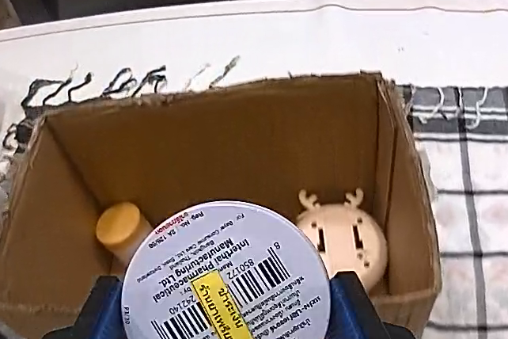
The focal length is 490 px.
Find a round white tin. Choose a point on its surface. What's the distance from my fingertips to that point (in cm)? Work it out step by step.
Where the fingertips would meet: pixel (228, 294), depth: about 12.9 cm
Round white tin: pixel (227, 312), depth: about 10.5 cm
Ahead = object depth - fingertip depth = 10.5 - 12.9 = -2.4 cm
Right of the fingertips: about 0.0 cm
Down from the fingertips: about -0.3 cm
Distance = sqrt(ahead^2 + right^2 + down^2) = sqrt((-2.4)^2 + 0.0^2 + (-0.3)^2) = 2.4 cm
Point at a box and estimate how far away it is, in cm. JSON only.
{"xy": [51, 312], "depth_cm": 22.1}
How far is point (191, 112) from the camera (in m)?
0.31
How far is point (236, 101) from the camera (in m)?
0.30
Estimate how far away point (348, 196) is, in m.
0.36
